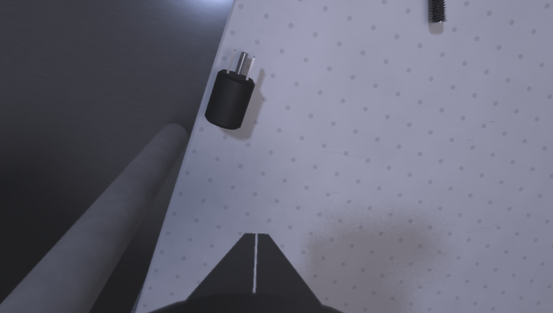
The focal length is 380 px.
(1) When you look at this photo, can you tell me which of the two, the charger at (230, 96) or the spot at pixel (421, 251), is positioned farther away from the camera that took it?
Solution: the spot at pixel (421, 251)
(2) which is deeper the spot at pixel (484, 107) or the spot at pixel (92, 46)
Solution: the spot at pixel (92, 46)
(3) Give me the range from the camera to the spot at pixel (178, 277). [inches]
Solution: about 12.2 in
